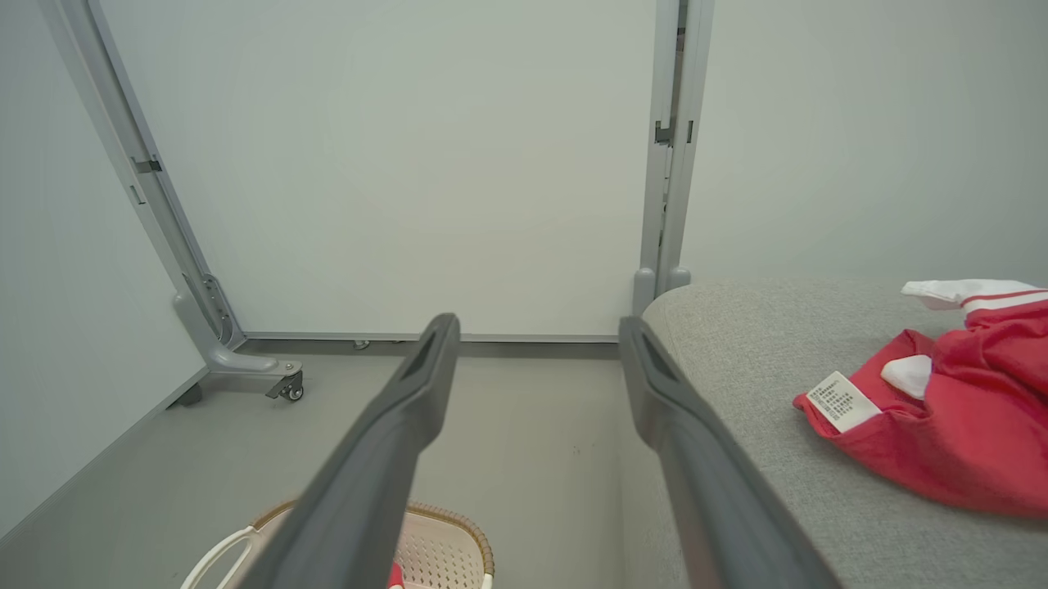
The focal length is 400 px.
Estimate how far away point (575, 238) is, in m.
0.77
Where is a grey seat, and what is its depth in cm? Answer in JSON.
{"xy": [758, 336], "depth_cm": 37.1}
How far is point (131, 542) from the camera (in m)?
0.60
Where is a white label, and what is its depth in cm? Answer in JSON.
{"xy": [838, 399], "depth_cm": 24.5}
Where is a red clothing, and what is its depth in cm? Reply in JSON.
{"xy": [955, 444], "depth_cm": 19.5}
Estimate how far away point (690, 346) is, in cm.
39.4
